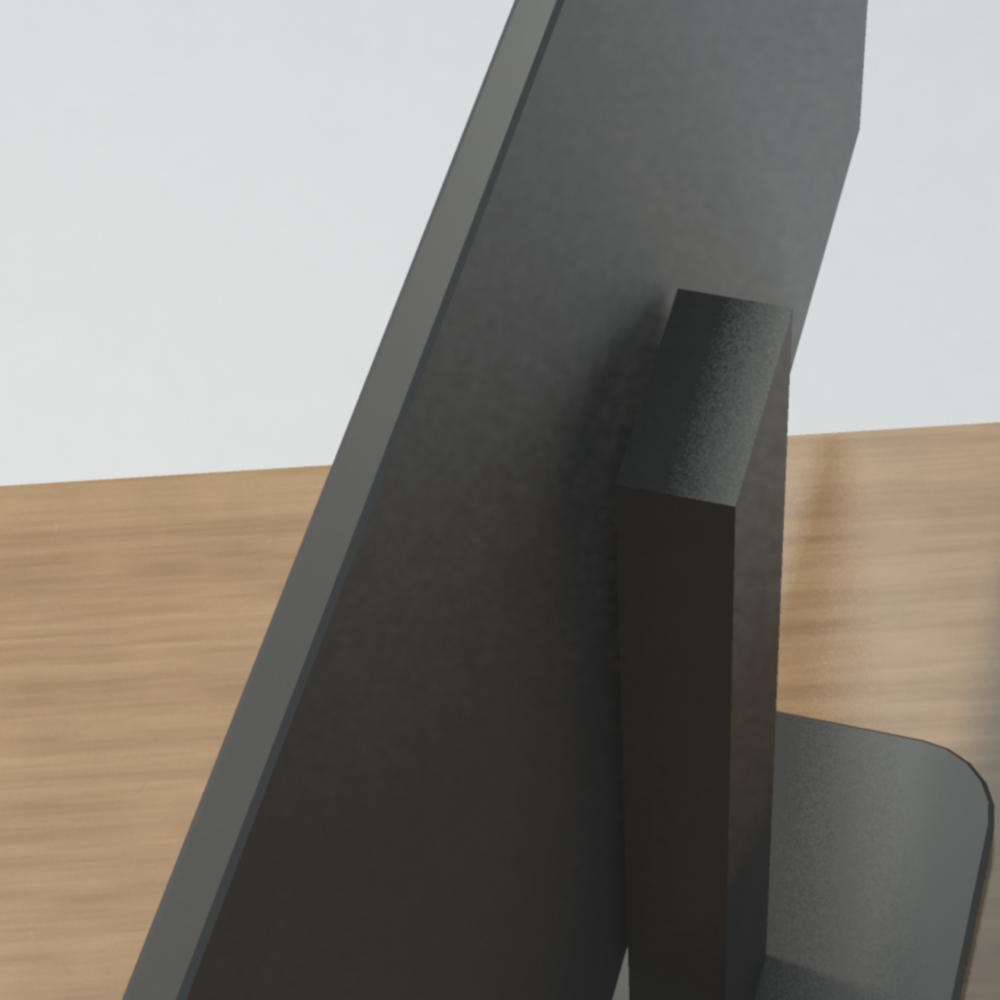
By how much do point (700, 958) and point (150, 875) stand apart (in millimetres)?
204

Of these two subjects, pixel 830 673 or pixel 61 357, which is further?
pixel 61 357

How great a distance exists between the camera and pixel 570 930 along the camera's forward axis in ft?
2.26

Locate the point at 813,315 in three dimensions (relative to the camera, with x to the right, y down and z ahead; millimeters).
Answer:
(193, -114, 1914)

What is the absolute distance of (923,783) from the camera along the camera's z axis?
2.955 feet

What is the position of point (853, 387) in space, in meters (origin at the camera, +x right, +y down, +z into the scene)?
(0.214, -0.068, 1.877)

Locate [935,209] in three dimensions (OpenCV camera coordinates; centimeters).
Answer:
(27.6, -18.4, 196.5)

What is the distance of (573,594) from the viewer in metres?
0.61

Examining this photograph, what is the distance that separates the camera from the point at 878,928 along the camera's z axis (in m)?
0.87

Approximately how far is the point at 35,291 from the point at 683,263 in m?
1.33

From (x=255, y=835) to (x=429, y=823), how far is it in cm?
11.0

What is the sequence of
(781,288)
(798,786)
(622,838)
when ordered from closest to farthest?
(622,838)
(781,288)
(798,786)

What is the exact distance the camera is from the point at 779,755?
0.91 m

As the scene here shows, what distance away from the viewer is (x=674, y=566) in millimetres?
645

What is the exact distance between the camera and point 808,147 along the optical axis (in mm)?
846

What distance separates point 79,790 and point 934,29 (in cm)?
128.0

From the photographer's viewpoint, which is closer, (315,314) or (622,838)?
(622,838)

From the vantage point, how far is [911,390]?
1873mm

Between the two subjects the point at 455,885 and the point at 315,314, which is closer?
the point at 455,885

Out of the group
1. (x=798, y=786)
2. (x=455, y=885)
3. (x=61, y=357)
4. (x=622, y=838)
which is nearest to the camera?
(x=455, y=885)

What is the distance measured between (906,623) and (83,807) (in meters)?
0.26

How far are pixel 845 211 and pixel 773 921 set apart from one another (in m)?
1.14

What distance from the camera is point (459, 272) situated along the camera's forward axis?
46.8 centimetres
